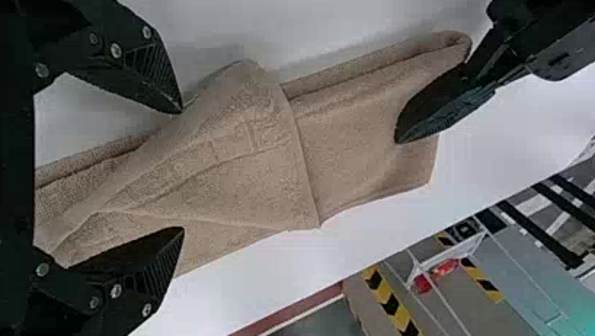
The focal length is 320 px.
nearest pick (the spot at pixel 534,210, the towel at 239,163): The towel at 239,163.
